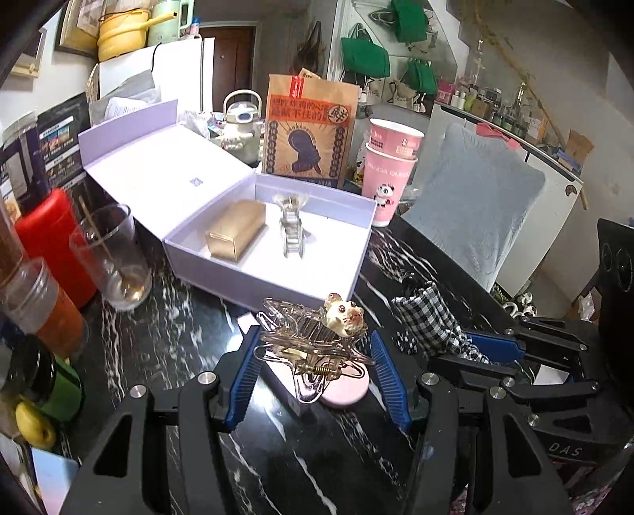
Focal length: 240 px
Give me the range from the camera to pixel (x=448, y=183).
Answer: about 77.2 cm
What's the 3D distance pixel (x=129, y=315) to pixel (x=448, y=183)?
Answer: about 97.8 cm
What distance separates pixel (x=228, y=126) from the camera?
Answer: about 48.7 cm
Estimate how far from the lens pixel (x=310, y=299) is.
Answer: about 21.8 cm
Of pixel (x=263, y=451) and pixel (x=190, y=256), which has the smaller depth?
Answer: pixel (x=263, y=451)
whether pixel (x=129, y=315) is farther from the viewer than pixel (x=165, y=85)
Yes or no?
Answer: no
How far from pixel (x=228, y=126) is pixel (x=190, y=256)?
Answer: about 41.6 cm
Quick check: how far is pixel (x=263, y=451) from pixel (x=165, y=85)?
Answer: about 115.3 cm
